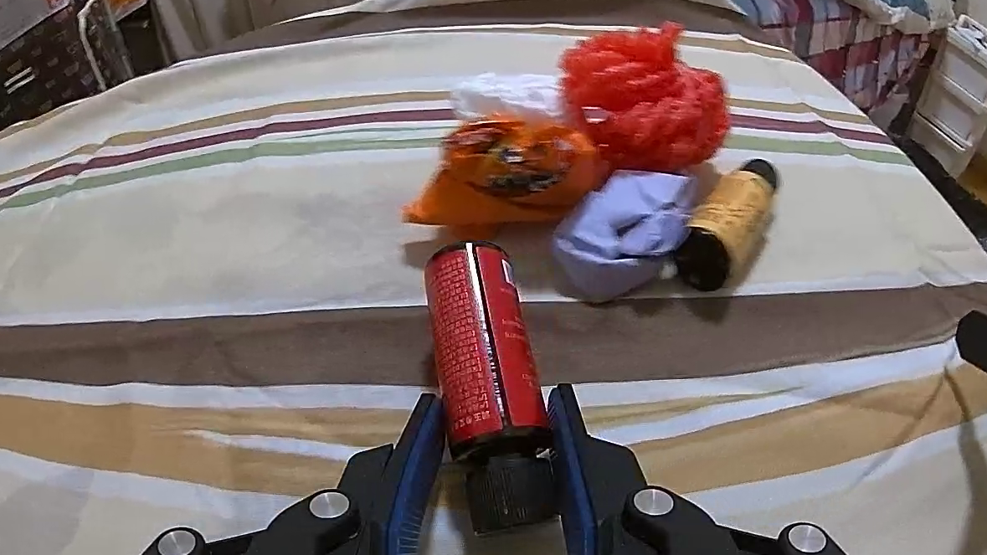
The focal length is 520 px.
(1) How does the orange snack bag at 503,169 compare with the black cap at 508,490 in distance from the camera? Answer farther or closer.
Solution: farther
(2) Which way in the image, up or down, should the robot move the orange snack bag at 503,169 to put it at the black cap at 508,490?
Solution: down
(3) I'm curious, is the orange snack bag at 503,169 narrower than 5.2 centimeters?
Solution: yes
